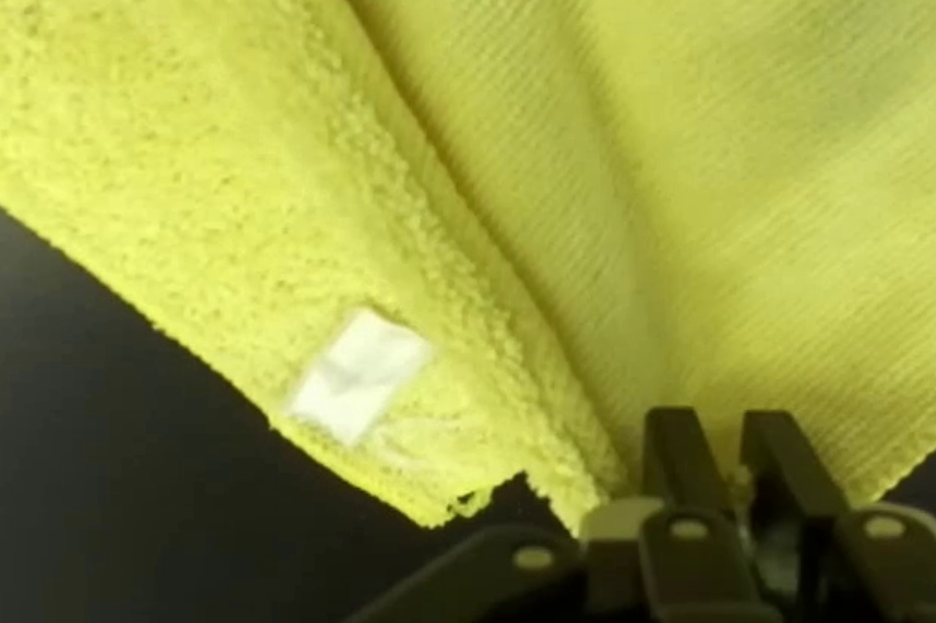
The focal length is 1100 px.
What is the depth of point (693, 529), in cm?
12.7
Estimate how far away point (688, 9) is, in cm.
17.0
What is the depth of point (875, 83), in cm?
17.4
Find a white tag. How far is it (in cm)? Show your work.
Location: (374, 358)
Opposite edges: (325, 349), (388, 403)
Span in pixels = sqrt((388 - 325)**2 + (403 - 349)**2) = 83 px
True span ~ 1.8 cm
Depth = focal length * true span / span in pixels = 1100 * 1.8 / 83 = 23.9 cm
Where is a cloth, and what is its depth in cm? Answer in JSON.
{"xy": [648, 83], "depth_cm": 17.6}
